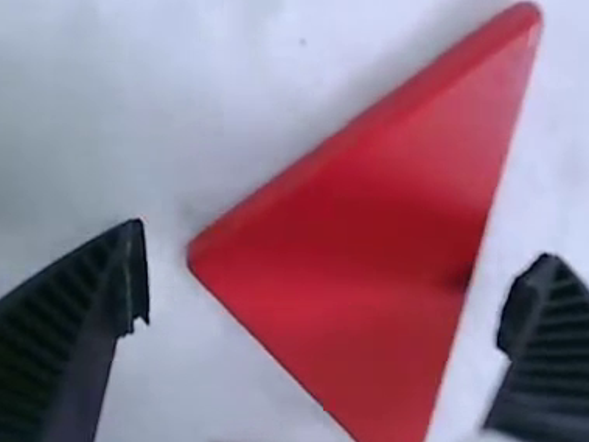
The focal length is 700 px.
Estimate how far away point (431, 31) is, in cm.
11.1
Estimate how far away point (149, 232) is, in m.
0.129
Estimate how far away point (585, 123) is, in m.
0.115
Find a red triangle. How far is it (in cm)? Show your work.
Pixel: (345, 262)
Edge pixels: (264, 186), (477, 247)
Size in pixels = sqrt((477 - 264)^2 + (247 - 186)^2) = 222 px
Actual size: about 3.7 cm
Distance = focal length * actual size / size in pixels = 700 * 3.7 / 222 = 11.7 cm
